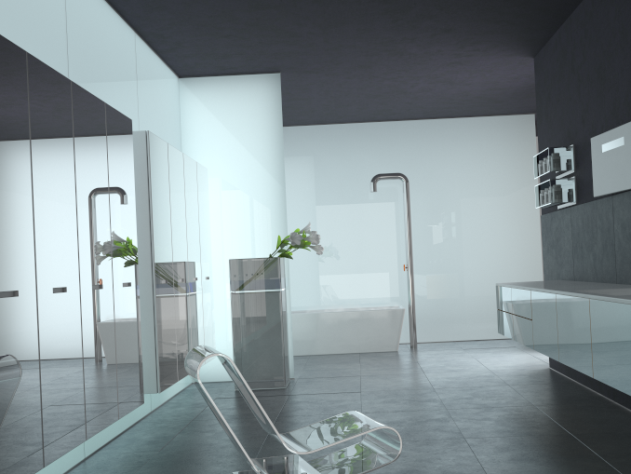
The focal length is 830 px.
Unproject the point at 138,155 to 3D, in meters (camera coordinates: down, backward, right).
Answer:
(-0.69, -7.02, -1.49)

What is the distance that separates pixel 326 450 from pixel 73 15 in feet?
12.6

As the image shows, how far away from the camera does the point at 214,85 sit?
10.3 metres

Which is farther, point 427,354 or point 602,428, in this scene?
point 427,354

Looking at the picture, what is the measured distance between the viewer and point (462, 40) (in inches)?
360

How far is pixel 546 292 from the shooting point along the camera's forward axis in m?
6.68

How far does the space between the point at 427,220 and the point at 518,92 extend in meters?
2.79

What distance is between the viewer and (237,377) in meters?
5.05

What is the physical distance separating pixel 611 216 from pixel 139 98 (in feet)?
15.4

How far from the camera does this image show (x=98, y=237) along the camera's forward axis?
5.50 m

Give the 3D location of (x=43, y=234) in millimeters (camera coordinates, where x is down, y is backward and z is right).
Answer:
(-14, -4549, -1485)

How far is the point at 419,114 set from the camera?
13527mm

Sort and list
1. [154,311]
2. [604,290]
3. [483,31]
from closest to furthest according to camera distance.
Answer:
[604,290], [154,311], [483,31]

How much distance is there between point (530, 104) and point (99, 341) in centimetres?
952

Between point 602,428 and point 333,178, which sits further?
point 333,178

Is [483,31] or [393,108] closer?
[483,31]

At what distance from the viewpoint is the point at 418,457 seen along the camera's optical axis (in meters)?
5.68

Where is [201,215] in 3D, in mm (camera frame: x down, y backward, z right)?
(-236, -9216, -1265)

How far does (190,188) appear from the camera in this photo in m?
8.67

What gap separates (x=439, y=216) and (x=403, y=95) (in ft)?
8.82

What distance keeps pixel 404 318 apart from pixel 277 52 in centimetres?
601

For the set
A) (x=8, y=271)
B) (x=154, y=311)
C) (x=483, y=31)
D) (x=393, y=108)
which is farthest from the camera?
(x=393, y=108)

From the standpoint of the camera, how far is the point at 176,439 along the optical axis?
678cm
